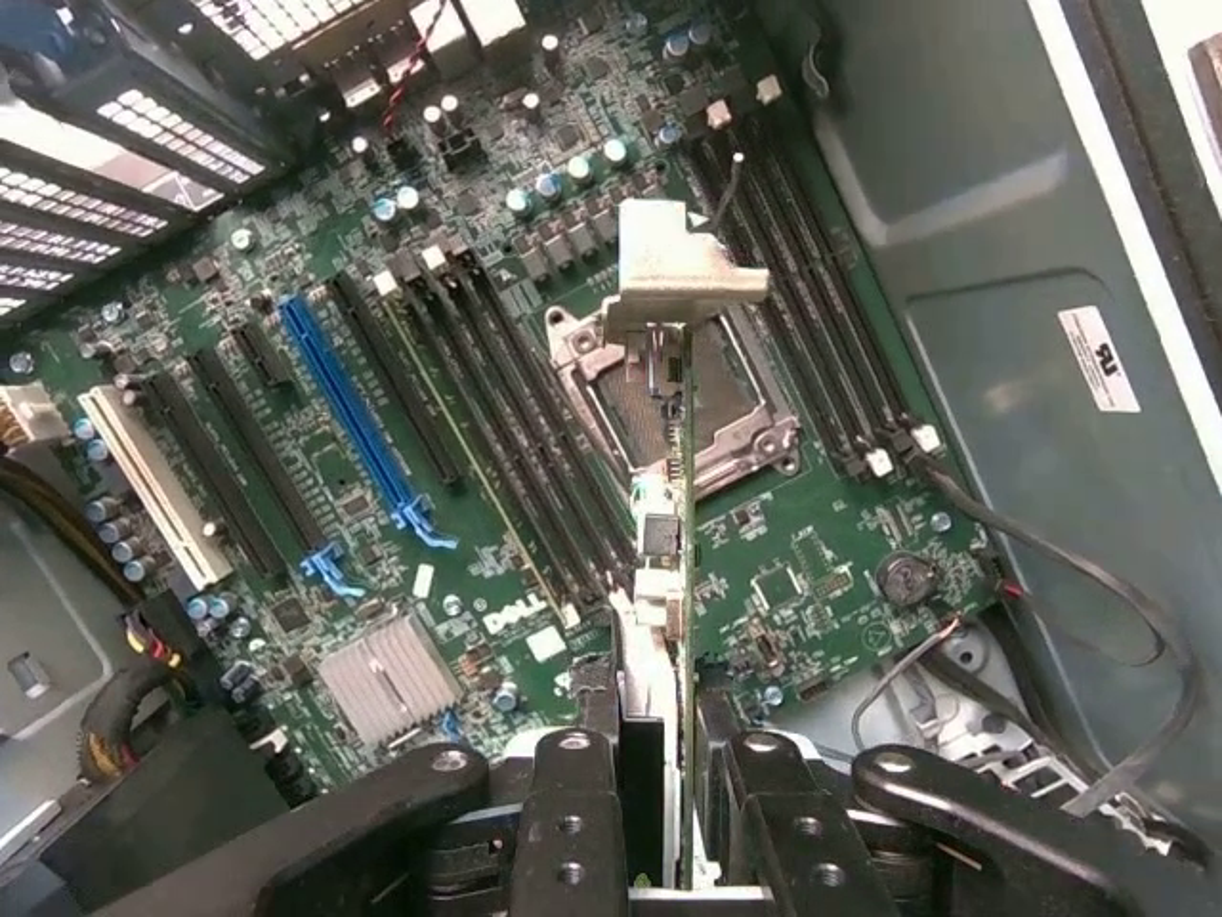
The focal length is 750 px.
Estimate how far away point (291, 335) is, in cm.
28.9
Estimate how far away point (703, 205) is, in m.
0.29
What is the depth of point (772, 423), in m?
0.30
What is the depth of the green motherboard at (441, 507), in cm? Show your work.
Real size ≈ 30.7 cm
Opposite edges: (217, 650), (857, 243)
Size in pixels = sqrt((857 - 217)^2 + (650 - 243)^2) = 758 px
Distance = focal length * real size / size in pixels = 750 * 30.7 / 758 = 30.4 cm
